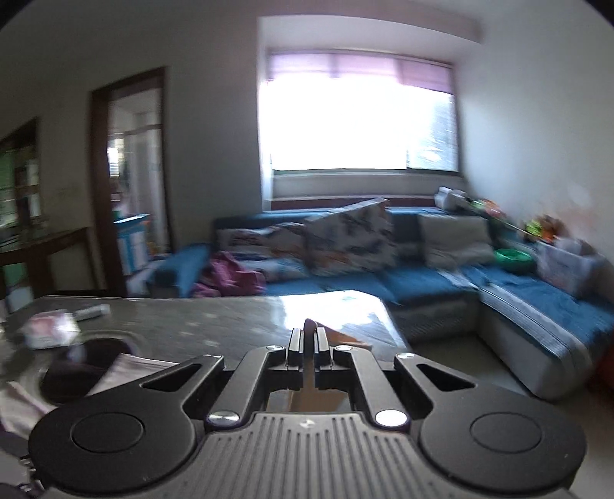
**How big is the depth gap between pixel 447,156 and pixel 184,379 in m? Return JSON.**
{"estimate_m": 2.65}

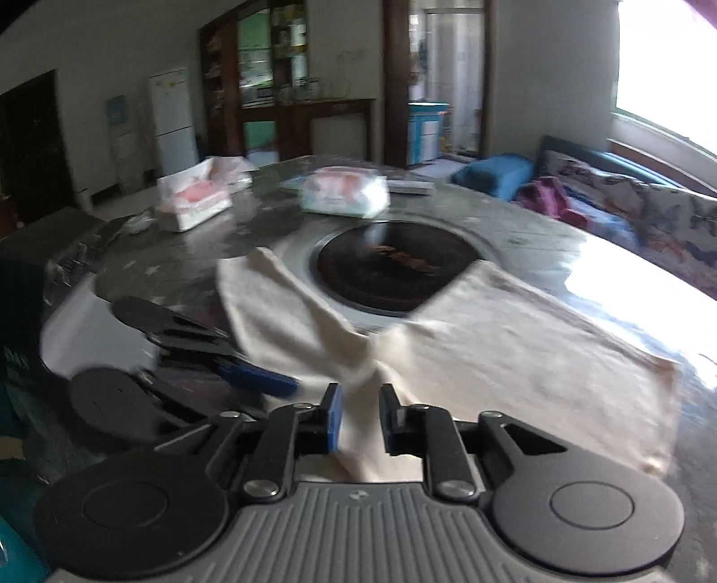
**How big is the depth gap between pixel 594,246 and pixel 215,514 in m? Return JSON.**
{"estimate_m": 0.42}

